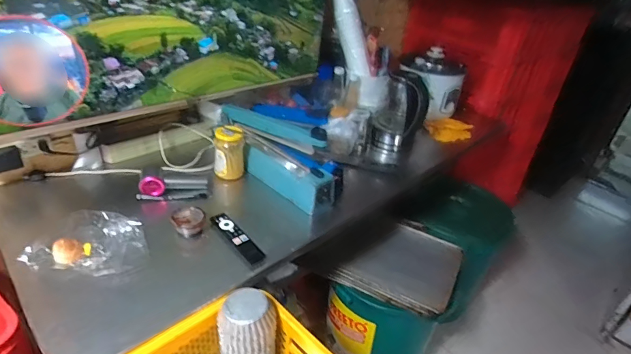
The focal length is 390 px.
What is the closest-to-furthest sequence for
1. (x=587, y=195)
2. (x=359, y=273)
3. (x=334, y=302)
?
1. (x=359, y=273)
2. (x=334, y=302)
3. (x=587, y=195)

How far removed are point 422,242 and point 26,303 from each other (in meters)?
1.023

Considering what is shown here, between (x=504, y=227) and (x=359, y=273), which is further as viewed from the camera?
(x=504, y=227)

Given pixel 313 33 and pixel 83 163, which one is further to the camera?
pixel 313 33

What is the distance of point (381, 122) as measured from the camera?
1.265 meters

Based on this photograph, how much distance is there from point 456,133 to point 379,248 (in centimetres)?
50.0

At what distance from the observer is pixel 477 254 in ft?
5.586

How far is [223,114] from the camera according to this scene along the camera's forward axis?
3.684ft

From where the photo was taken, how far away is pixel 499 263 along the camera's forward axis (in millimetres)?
1753

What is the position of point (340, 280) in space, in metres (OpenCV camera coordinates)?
(0.073, 0.305, 1.152)

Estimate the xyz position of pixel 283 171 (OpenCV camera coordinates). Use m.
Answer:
(-0.082, -0.013, 1.007)

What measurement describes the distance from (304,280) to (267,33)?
1000 mm

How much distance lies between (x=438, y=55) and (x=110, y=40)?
1.052 metres

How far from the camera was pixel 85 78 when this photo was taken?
2.711 feet

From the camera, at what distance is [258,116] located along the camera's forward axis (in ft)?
3.544

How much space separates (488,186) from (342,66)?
97.5 centimetres

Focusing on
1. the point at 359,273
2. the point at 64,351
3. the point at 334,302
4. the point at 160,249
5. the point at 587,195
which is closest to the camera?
the point at 64,351

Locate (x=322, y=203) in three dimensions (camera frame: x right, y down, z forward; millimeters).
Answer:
(18, 66, 963)

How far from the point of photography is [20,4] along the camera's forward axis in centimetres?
69.8

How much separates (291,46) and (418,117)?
1.453 ft

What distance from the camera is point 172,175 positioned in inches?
39.53

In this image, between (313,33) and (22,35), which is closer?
(22,35)

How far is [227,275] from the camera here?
78.6 cm
